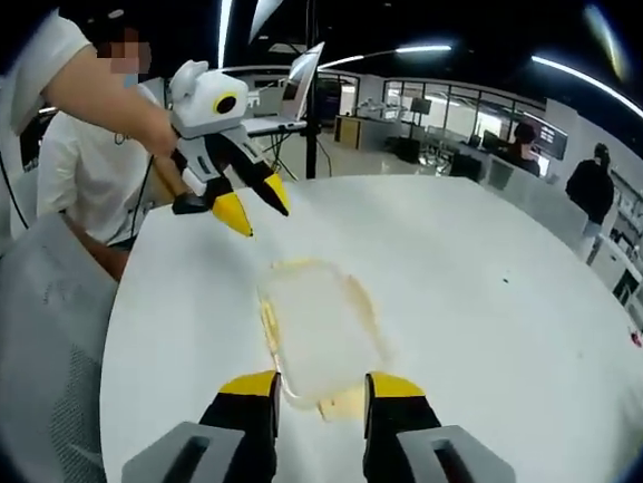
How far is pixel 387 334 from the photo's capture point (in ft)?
0.750

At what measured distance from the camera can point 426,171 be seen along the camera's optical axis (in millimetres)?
3842

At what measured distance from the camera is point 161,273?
0.280 m

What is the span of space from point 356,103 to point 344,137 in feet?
5.731

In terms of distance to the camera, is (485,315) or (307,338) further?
(485,315)

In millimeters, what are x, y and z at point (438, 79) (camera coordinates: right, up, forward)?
(2809, 3994, 4178)

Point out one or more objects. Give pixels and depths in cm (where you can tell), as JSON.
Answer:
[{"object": "person", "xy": [84, 141]}, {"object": "chair", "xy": [28, 353]}, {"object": "laptop", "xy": [299, 85], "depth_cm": 57.3}, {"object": "container", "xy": [320, 336], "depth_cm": 22.3}]

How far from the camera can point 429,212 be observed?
503 mm

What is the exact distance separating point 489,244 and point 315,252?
0.374 metres

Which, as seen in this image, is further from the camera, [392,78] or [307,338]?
[392,78]

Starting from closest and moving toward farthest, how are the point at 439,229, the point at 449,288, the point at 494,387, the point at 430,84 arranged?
1. the point at 494,387
2. the point at 449,288
3. the point at 439,229
4. the point at 430,84

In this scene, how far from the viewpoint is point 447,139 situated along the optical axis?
4111 millimetres

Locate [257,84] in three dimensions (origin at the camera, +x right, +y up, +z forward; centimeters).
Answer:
(-147.2, 376.6, 452.0)

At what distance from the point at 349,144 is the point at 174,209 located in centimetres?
481.6

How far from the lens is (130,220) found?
1.858 ft

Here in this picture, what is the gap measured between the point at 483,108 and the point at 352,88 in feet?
11.224

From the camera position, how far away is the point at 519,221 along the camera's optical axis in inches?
22.59

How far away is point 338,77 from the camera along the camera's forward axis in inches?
206.85
